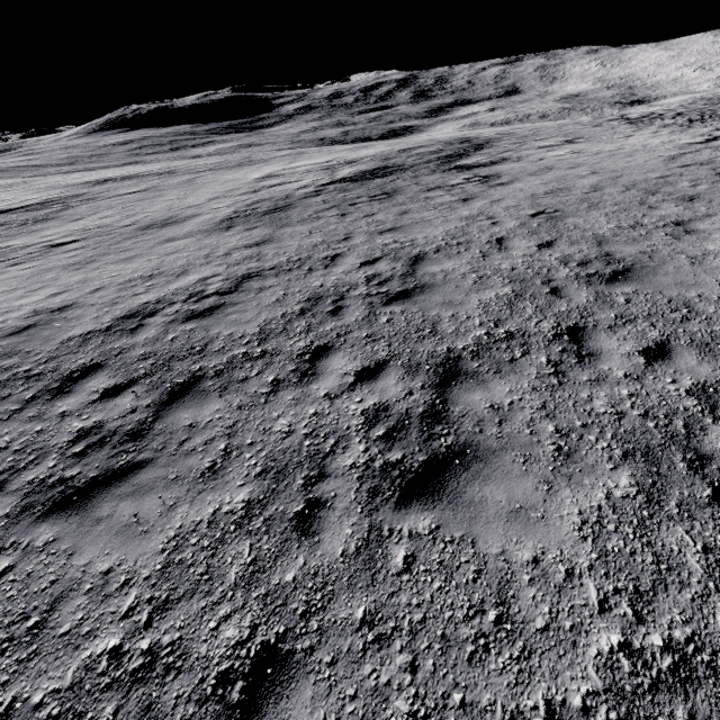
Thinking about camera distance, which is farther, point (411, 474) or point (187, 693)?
point (411, 474)

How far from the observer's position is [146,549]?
12.2ft

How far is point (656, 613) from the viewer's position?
287cm

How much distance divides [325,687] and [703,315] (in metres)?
7.16

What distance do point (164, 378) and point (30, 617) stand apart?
10.9 ft

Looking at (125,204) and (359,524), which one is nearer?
(359,524)

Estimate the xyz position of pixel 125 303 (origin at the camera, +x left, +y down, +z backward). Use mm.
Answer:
(5487, -1329, -8422)

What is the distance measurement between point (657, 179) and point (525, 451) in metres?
12.8

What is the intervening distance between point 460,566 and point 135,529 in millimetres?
3413

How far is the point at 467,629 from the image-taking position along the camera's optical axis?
2918 mm

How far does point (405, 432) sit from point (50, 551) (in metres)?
4.08

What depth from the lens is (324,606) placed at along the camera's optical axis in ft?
10.3

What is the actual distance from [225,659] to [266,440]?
2.24 metres

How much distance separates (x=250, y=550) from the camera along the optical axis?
3.59m

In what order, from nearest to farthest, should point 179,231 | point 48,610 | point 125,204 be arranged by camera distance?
point 48,610, point 179,231, point 125,204

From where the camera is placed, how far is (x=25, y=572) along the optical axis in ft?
12.0

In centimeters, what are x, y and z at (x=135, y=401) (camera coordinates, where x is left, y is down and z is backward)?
(347, 64, -557)

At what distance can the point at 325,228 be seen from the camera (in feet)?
37.1

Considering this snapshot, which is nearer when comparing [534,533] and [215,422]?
[534,533]

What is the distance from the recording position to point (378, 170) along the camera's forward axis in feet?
62.3

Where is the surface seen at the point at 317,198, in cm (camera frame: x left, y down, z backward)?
(177, -678, -1511)

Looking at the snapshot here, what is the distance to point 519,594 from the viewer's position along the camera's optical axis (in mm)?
3066

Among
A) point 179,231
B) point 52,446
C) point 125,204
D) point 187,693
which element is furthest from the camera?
point 125,204
